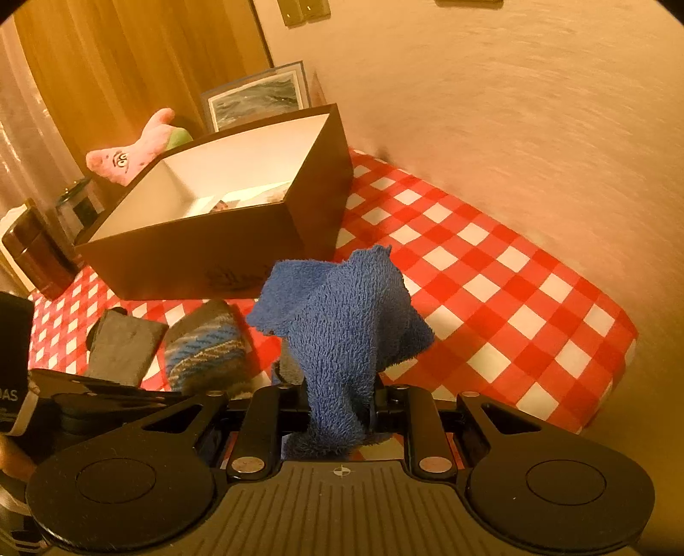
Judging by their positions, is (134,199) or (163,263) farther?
(134,199)

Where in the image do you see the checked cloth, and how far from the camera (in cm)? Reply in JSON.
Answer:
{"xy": [492, 300], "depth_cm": 27.0}

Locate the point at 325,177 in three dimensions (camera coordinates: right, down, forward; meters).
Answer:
(-0.014, -0.125, 0.325)

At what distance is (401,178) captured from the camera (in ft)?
1.394

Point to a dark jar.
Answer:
(39, 252)

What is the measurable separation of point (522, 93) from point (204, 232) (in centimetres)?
31.8

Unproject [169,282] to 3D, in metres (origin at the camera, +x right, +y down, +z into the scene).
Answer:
(-0.205, -0.015, 0.346)

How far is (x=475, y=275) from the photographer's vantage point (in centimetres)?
29.2

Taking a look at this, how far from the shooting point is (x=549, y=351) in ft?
0.731

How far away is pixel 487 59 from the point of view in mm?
215

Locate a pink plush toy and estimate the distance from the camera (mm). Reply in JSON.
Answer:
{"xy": [128, 154], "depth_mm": 490}

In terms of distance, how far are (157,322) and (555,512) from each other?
1.314 feet

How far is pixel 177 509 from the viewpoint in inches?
1.58

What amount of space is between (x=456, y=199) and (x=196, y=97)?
1.936ft

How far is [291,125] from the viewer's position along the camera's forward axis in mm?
409

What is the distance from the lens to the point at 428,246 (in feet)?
1.084

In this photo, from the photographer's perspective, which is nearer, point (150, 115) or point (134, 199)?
point (134, 199)

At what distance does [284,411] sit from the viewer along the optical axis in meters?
0.087

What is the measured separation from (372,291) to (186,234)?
0.794 ft

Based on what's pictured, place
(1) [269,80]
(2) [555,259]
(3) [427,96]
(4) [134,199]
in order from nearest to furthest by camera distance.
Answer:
1. (2) [555,259]
2. (3) [427,96]
3. (4) [134,199]
4. (1) [269,80]

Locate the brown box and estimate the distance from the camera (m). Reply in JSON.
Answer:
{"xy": [205, 252], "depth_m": 0.290}
